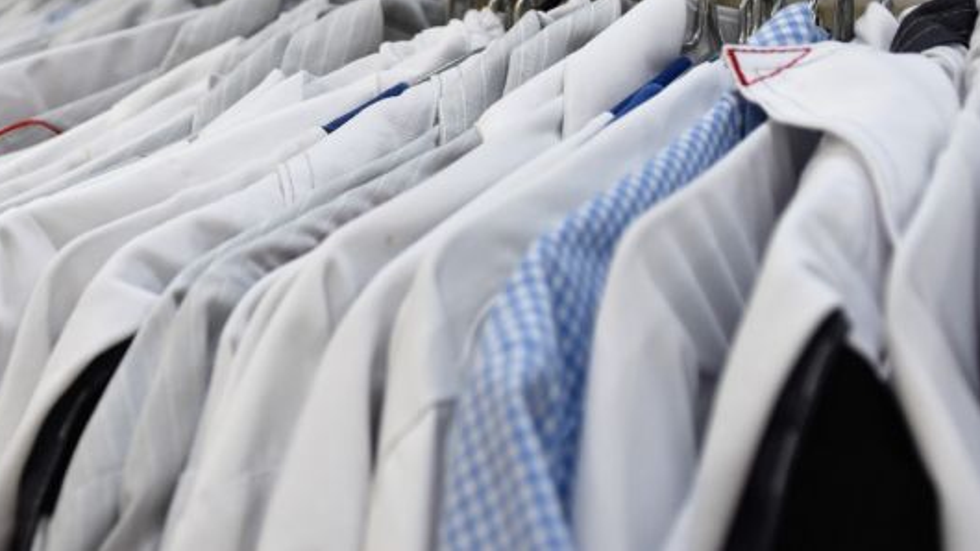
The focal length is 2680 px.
Compute the depth of the red triangular logo patch at (762, 61) in camera coordinates. No need to be exact. 757 mm
